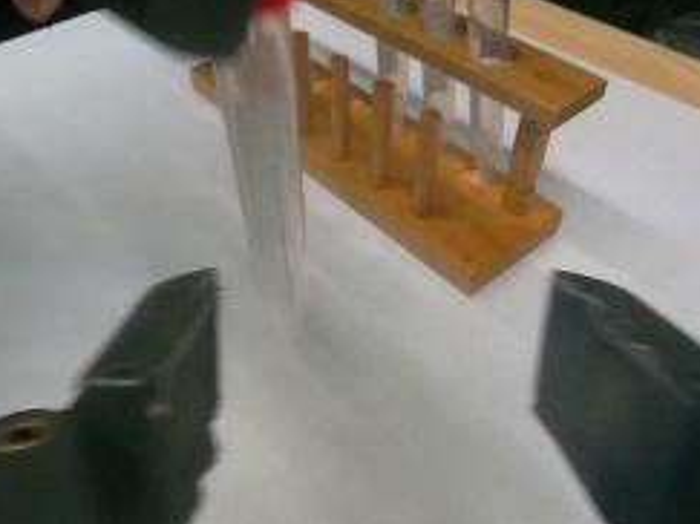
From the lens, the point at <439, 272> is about 30.2 centimetres away.
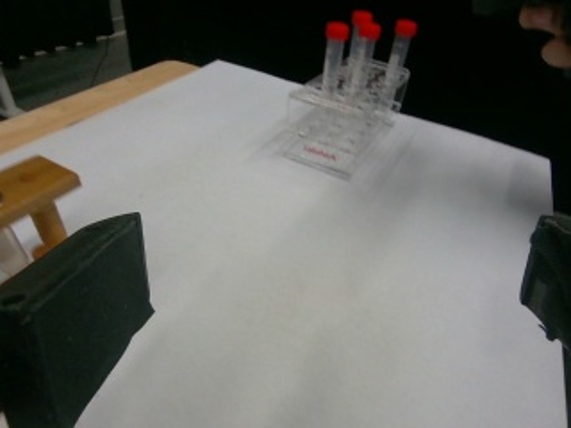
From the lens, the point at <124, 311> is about 8.0 centimetres away.
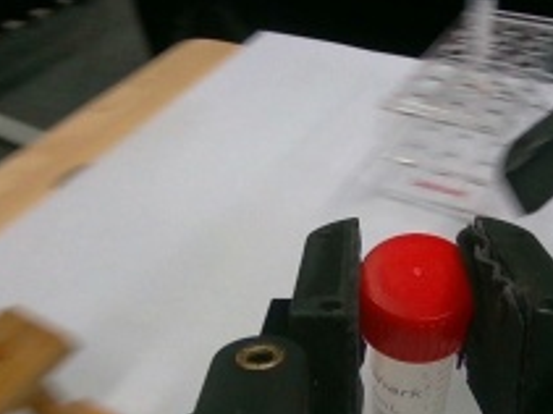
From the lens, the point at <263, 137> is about 46.4 centimetres away.
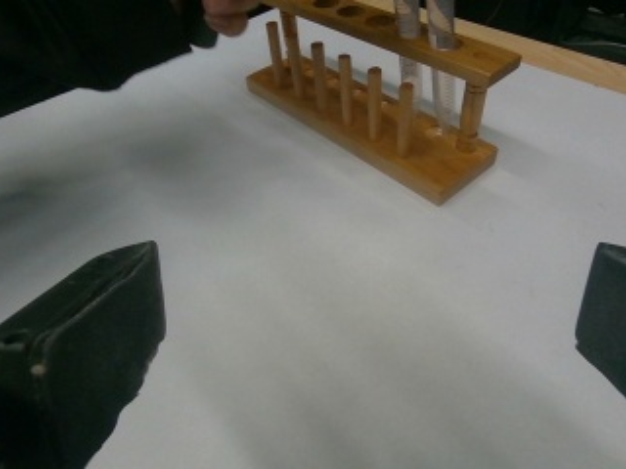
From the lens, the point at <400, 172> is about 31.1 centimetres away.
